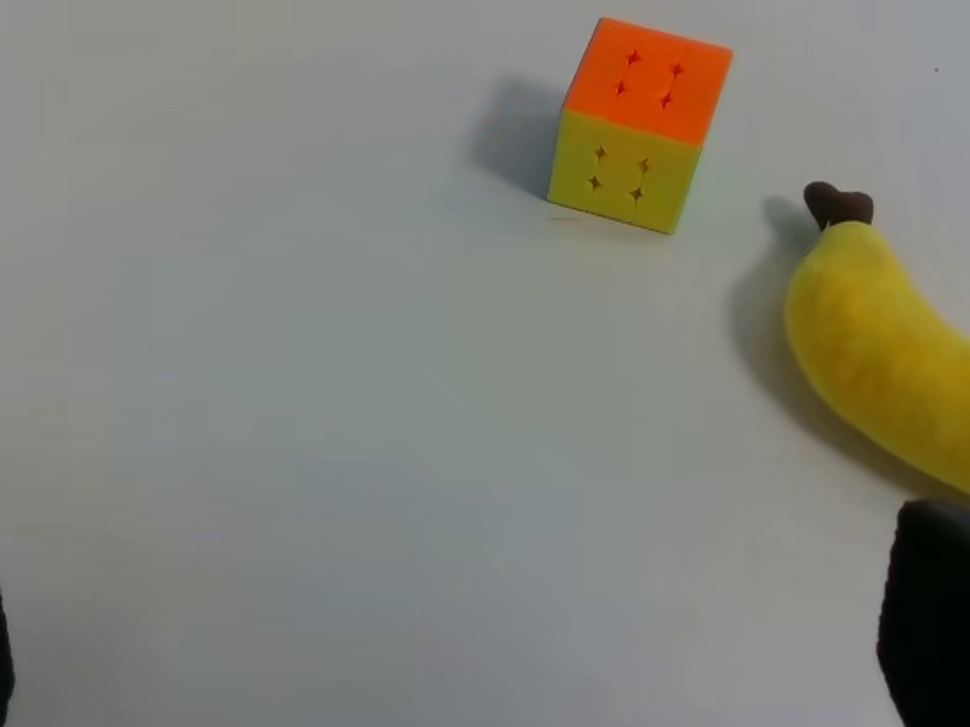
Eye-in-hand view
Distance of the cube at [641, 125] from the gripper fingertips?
Roughly 316 mm
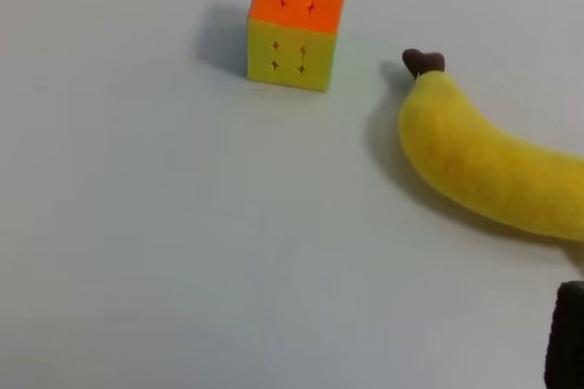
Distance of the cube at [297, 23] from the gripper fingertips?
Roughly 313 mm
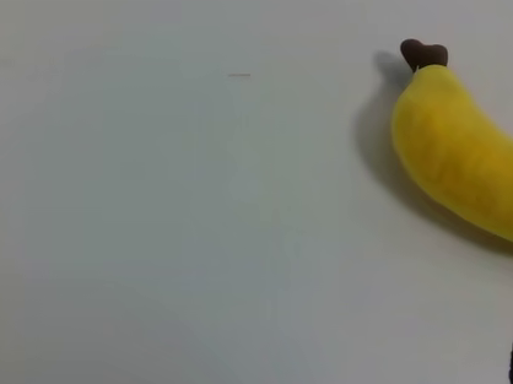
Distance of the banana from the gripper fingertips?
Roughly 294 mm
